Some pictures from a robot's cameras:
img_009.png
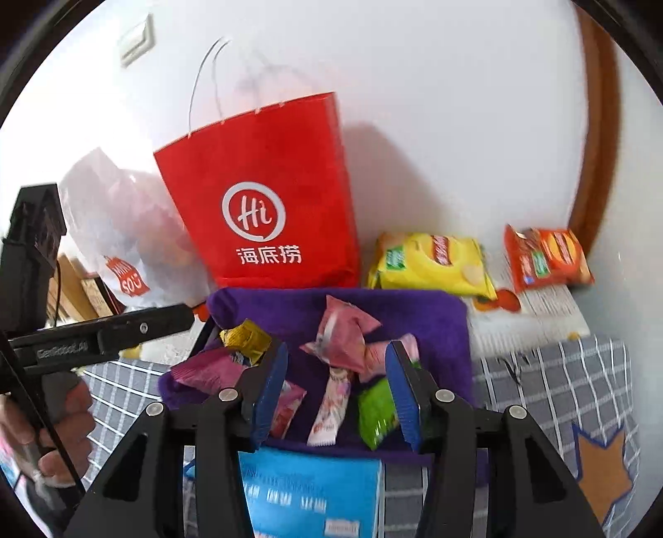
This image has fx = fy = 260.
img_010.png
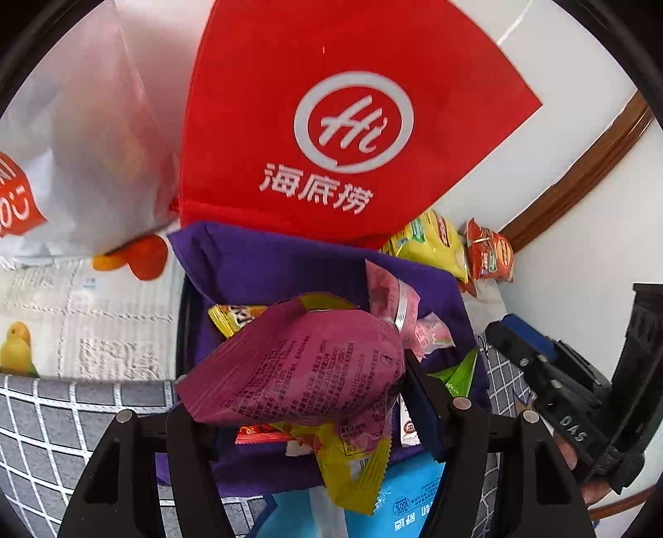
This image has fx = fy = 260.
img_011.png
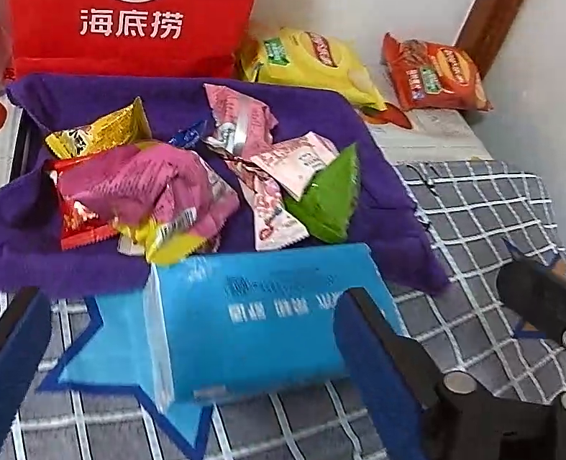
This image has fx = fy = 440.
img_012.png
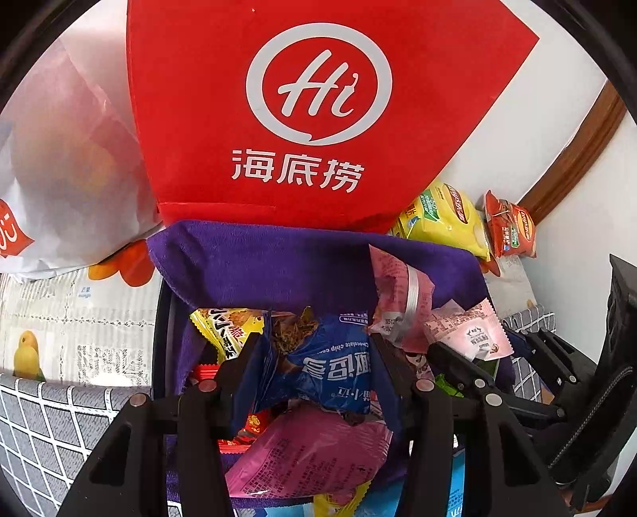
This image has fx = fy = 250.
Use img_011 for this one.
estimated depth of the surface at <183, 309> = 244 mm
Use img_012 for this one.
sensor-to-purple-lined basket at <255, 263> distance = 208 mm
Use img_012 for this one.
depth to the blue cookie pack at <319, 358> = 104 mm
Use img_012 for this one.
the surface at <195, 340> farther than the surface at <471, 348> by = 23 mm
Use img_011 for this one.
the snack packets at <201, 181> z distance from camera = 282 mm
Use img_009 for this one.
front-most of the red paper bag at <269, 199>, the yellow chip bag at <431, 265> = the red paper bag
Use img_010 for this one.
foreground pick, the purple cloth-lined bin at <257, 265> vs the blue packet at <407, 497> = the blue packet
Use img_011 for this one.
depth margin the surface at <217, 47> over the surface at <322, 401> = 104 mm
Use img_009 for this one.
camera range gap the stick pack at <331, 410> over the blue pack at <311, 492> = 76 mm
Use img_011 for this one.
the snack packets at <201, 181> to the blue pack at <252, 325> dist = 98 mm
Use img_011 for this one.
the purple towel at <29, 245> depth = 254 mm
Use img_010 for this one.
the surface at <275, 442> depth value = 167 mm
